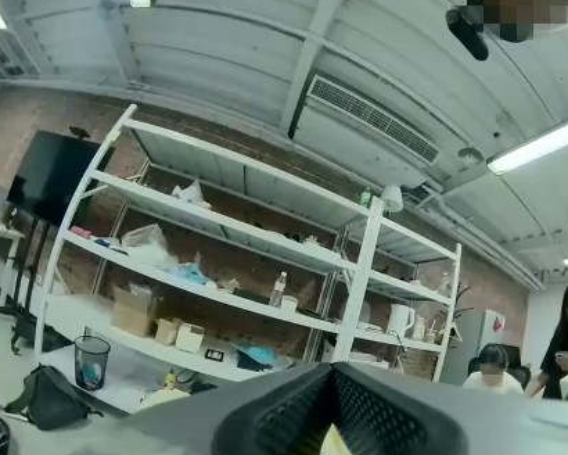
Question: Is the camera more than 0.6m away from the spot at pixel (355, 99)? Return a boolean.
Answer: true

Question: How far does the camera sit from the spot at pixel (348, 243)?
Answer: 1.96m from the camera.

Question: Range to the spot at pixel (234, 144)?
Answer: 2.08m or so.

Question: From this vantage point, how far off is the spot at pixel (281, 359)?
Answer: Approximately 1.34m.

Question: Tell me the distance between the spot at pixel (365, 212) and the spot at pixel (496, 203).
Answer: Just about 2.05m.

